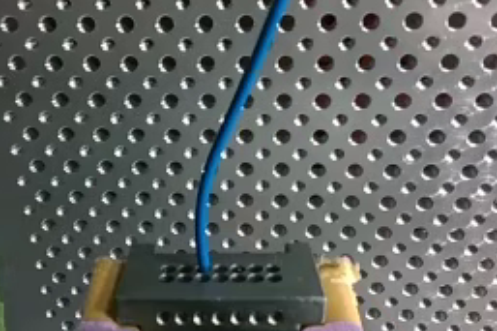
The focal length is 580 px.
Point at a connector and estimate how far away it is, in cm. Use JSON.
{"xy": [219, 299], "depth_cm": 11.1}
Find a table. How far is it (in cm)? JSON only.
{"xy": [430, 140], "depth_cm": 31.1}
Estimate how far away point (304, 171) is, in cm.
32.3
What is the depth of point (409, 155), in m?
0.316
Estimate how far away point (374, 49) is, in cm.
28.8
